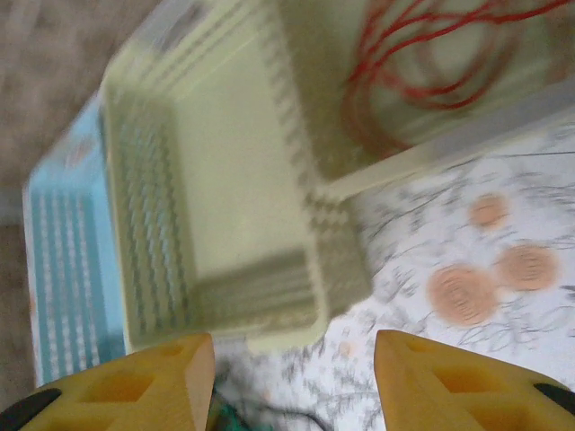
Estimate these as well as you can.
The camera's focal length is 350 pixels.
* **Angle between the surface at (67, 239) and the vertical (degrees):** 5
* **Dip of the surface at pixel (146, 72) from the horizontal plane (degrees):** 84
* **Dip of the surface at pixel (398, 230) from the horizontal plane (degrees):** 0
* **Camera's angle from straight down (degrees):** 37
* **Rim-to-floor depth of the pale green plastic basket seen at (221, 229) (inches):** 3.2
